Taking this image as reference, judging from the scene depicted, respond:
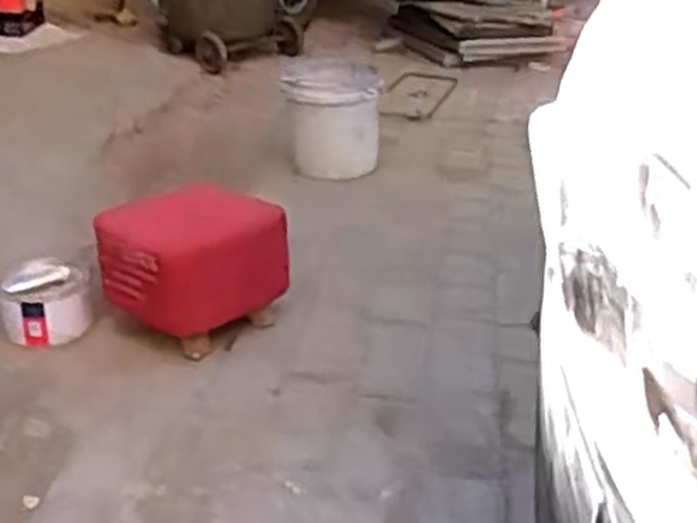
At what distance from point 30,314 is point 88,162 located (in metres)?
0.77

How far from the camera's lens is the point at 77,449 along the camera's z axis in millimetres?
1327

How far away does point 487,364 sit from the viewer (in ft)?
4.96

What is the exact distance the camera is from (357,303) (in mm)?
1708

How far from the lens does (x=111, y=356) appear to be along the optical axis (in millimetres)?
1541

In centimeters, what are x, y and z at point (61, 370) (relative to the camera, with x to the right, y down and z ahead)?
(-45.9, 17.4, 151.9)

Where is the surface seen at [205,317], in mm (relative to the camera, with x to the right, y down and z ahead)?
(-225, 88, 1478)

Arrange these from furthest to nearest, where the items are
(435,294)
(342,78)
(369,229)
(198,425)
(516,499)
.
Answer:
(342,78), (369,229), (435,294), (198,425), (516,499)

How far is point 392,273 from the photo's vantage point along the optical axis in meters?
1.80

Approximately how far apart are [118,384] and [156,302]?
139mm

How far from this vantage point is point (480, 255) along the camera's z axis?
1848 millimetres

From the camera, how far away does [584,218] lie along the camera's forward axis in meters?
0.80

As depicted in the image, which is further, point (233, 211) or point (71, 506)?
point (233, 211)

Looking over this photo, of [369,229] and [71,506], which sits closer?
[71,506]

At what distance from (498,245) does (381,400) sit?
0.57m

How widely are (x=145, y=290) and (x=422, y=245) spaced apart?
652 millimetres

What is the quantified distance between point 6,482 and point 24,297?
0.36 m

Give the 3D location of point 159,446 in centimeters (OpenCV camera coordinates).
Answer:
(-26.4, 26.0, 132.3)

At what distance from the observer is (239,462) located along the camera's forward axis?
1.30 m

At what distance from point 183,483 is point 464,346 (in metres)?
0.53

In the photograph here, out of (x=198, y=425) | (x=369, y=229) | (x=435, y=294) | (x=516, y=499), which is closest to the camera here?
(x=516, y=499)

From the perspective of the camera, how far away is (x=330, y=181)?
87.60 inches

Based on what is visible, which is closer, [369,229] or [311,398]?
[311,398]
